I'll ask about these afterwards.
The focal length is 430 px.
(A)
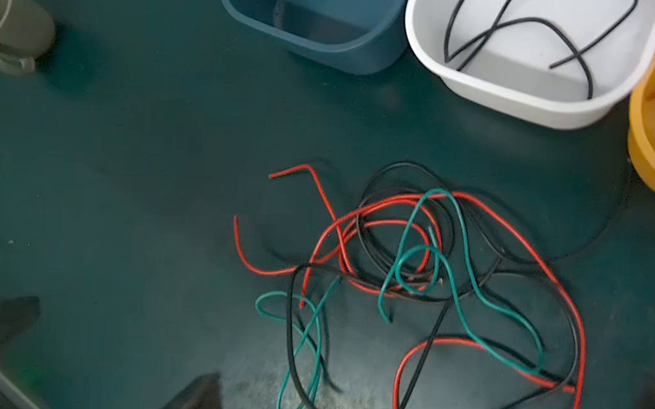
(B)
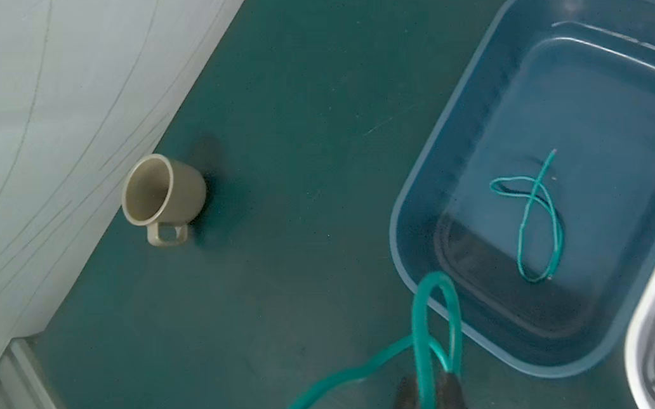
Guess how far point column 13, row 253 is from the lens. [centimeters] Depth: 57.1 cm.
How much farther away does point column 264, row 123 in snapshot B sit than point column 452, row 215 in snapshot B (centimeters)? About 13.9 cm.
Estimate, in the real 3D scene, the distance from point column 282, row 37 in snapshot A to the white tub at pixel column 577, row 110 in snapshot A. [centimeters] Somewhere around 21.5 cm.
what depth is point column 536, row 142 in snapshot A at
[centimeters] I'd say 29.3 cm.
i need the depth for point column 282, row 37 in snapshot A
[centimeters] Roughly 32.5 cm from the viewpoint.
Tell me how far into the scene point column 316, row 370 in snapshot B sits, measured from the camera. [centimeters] Roughly 40.3 cm from the viewpoint.
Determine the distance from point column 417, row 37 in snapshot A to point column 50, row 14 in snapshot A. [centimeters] About 43.6 cm.
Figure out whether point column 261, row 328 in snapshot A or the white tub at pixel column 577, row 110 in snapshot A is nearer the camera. The white tub at pixel column 577, row 110 in snapshot A sits closer.
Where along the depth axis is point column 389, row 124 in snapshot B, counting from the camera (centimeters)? Maybe 40.2 cm.
